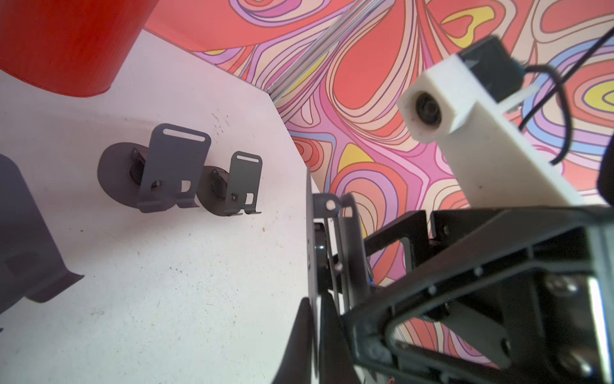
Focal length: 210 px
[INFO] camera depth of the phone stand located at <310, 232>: 4 inches
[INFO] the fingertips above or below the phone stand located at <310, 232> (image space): below
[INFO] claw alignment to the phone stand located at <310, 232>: 0 inches right, then 1 inch up
